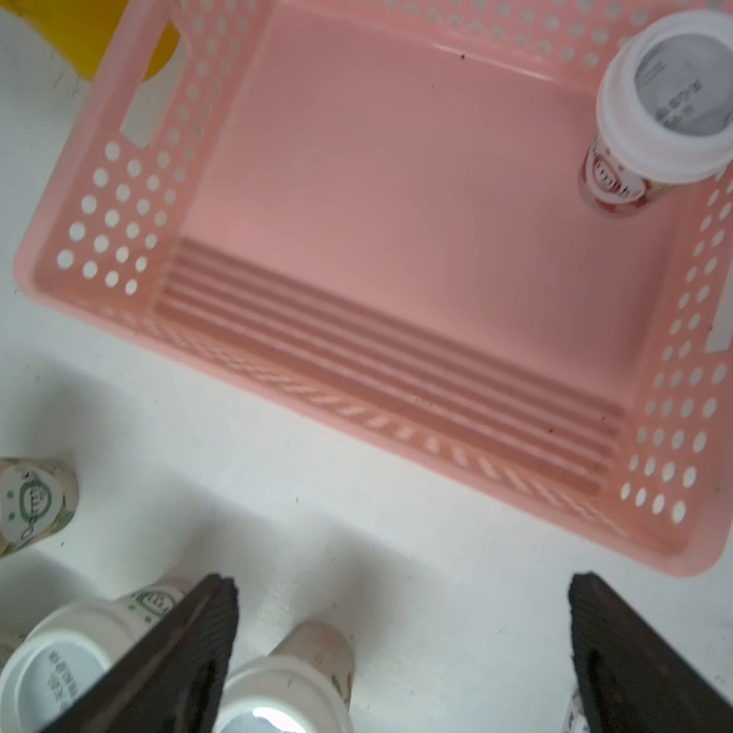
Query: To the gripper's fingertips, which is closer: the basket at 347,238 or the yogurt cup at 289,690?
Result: the yogurt cup
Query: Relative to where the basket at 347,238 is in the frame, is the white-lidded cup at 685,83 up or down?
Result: up
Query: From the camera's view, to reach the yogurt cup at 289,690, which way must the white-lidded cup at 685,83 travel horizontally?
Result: left
